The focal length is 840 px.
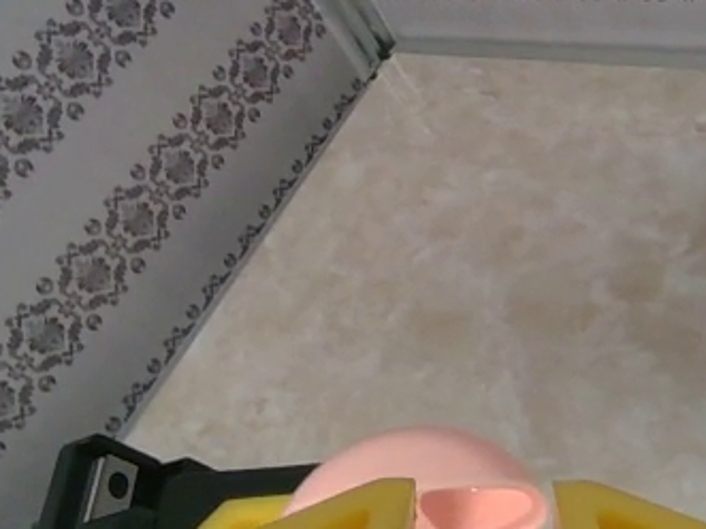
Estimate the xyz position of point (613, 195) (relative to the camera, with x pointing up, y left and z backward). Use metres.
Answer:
(0.051, -0.192, -0.600)

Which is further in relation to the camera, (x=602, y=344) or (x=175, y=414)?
(x=175, y=414)

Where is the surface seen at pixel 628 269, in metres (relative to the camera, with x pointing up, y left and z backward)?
(-0.004, -0.188, -0.556)

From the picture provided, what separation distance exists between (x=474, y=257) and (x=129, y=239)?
31.1 centimetres

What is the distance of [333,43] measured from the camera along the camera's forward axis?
0.882m

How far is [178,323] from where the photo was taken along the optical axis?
816mm

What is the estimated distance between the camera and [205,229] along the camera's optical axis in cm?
81.6

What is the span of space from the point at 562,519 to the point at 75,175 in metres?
0.688

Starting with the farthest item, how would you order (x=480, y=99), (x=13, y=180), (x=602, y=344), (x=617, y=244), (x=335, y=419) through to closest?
(x=480, y=99) → (x=13, y=180) → (x=335, y=419) → (x=617, y=244) → (x=602, y=344)

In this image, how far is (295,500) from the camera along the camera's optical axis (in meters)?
0.144

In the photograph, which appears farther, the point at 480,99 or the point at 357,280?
the point at 480,99

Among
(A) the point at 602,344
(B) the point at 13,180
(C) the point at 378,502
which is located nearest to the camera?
(C) the point at 378,502

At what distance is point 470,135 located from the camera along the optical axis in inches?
28.17

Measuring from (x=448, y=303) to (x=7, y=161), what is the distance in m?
0.351

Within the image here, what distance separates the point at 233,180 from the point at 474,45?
0.266 m

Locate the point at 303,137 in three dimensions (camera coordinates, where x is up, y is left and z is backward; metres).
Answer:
(0.132, 0.049, -0.878)

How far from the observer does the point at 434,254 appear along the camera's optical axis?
65.5 cm

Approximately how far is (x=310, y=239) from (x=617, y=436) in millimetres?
337

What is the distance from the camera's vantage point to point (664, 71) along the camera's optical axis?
2.111 ft

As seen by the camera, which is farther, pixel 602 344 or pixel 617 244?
pixel 617 244

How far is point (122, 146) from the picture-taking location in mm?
739

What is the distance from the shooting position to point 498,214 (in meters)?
0.646

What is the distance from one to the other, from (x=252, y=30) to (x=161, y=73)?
0.106m
